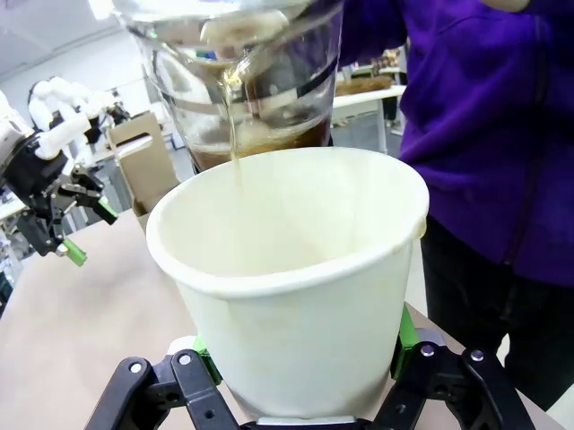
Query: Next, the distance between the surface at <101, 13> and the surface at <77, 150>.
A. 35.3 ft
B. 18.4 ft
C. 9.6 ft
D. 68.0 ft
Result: C.
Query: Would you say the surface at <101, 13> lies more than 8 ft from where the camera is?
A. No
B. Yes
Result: B.
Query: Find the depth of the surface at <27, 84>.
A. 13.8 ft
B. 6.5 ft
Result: A.
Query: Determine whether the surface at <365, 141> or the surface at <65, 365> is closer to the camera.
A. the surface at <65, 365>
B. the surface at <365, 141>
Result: A.
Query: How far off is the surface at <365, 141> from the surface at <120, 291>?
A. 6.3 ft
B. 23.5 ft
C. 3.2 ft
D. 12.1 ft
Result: D.
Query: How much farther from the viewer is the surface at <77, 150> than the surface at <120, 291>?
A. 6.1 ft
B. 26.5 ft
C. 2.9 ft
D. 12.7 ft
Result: A.
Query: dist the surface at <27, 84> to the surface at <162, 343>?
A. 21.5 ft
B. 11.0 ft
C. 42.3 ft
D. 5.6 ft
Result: A.
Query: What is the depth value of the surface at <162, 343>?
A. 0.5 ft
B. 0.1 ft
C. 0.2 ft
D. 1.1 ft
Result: D.
